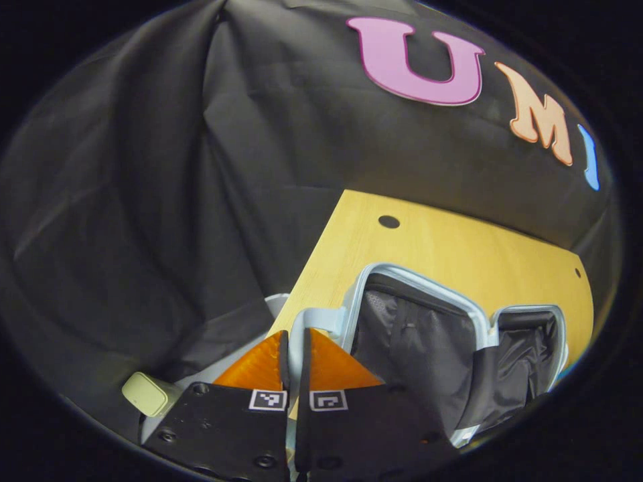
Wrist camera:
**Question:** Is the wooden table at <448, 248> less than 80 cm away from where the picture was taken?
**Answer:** Yes.

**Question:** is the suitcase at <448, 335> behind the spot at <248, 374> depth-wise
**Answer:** Yes.

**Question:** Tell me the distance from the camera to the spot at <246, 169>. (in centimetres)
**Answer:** 56.3 cm.

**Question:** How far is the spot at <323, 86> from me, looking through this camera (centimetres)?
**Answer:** 38.5 cm.

